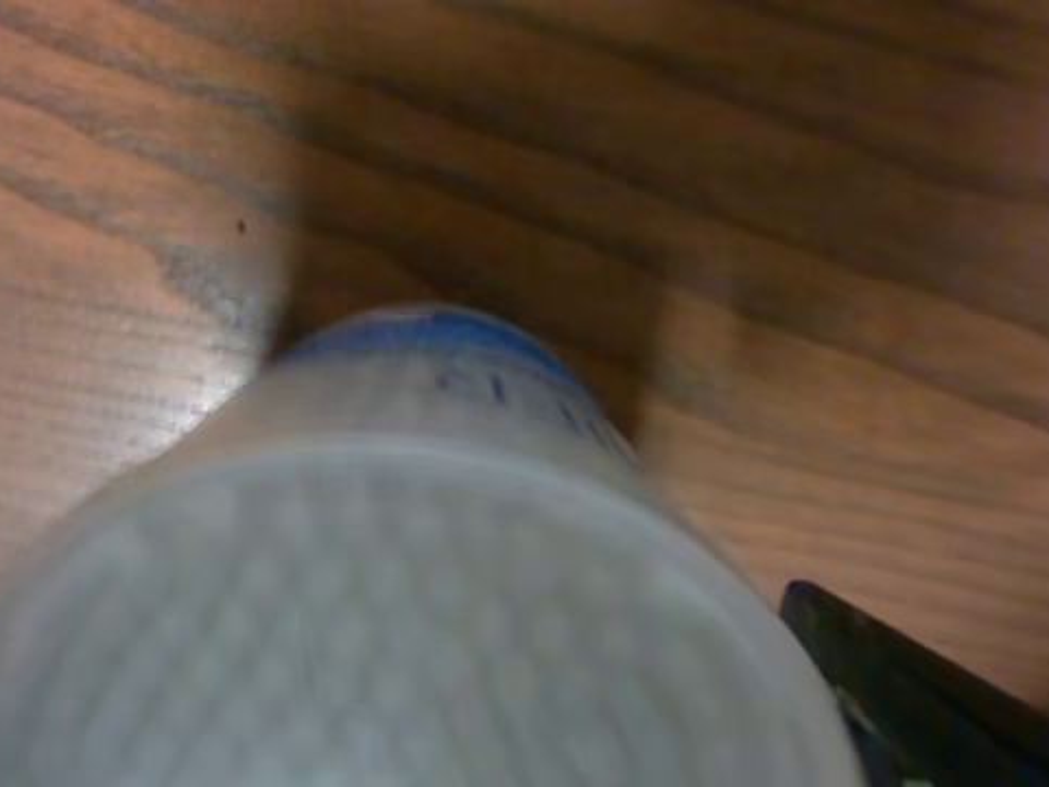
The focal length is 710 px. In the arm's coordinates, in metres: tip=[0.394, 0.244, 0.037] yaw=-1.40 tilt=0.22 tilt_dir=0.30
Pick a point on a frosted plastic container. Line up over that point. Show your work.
Frosted plastic container: at (387, 593)
Spot straight below the gripper: (435, 520)
Gap right in the image ≈ -0.001 m
Gap up in the image ≈ 0.027 m (measured in the arm's xy plane; from this camera angle, the point appears below the landing spot)
Image right, in the arm's axes = (cos(yaw), sin(yaw)) = (cos(-1.40), sin(-1.40)) = (0.170, -0.985)
Image up, in the arm's axes = (-sin(yaw), cos(yaw)) = (0.985, 0.170)
Move = gap right × image right + gap up × image up = -0.001 × (0.170, -0.985) + 0.027 × (0.985, 0.170) = (0.026, 0.006) m
New position = tip + move = (0.394, 0.244) + (0.026, 0.006) = (0.420, 0.250) m
Distance to move = √(0.026² + 0.006²) = 0.027 m
Already lined up (within 0.02 m)? 0.027 ≥ 0.02, so no
